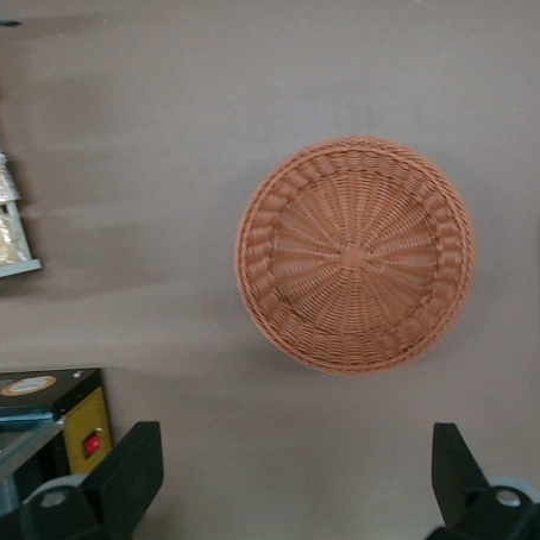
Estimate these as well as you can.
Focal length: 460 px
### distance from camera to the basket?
Roughly 23.9 inches from the viewpoint.

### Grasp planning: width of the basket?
I'd say 11.4 inches.

